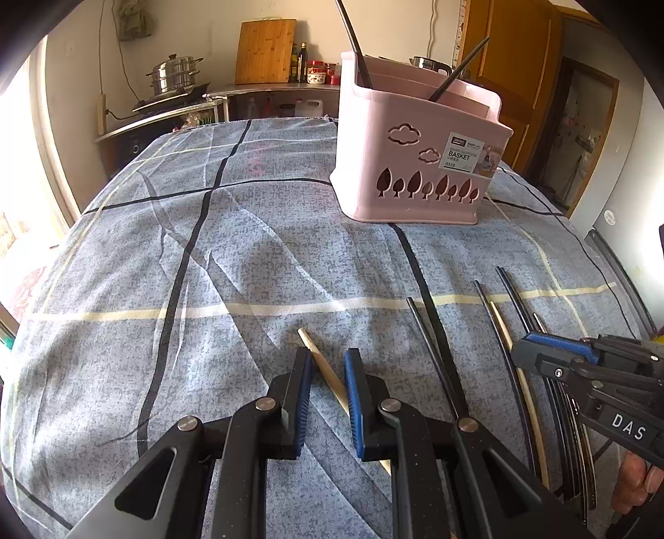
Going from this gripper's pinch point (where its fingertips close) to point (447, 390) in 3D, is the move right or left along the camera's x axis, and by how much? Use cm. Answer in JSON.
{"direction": "right", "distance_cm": 6.3}

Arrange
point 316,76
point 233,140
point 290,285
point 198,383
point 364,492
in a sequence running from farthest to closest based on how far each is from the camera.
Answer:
point 316,76, point 233,140, point 290,285, point 198,383, point 364,492

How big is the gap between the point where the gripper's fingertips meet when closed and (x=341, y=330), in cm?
1.6

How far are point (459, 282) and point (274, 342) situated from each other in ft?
0.437

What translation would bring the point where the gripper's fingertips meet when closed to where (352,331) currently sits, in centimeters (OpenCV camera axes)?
(1.3, -1.3, 0.6)

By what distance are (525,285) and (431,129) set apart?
15.0cm

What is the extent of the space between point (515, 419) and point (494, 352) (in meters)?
0.046

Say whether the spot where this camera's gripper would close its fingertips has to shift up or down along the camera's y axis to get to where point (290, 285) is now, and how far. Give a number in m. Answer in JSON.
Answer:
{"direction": "up", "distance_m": 0.038}

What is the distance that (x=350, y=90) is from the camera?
0.151 meters

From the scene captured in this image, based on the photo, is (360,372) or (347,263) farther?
(347,263)

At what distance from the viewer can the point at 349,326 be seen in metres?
0.139

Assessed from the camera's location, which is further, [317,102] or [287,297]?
[317,102]

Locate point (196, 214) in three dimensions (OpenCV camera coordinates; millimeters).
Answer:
(-117, -67, 196)

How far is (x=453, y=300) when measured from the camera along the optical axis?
156 millimetres

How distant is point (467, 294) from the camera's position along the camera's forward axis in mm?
161

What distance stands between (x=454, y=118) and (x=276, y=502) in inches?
10.00

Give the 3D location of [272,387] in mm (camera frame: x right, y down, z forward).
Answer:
(-23, 39, 94)

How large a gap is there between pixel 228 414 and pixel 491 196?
36.6cm

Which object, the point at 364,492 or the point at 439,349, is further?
the point at 439,349

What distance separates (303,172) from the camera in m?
0.254

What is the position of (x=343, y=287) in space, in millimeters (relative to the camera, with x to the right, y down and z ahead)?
(9, -2, 155)

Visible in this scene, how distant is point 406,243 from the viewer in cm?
18.8

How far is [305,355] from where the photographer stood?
4.52 inches

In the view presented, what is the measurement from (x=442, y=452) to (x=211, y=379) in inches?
4.22

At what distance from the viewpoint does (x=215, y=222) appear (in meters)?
0.189

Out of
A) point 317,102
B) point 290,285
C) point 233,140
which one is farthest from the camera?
point 317,102

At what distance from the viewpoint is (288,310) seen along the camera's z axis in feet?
0.467
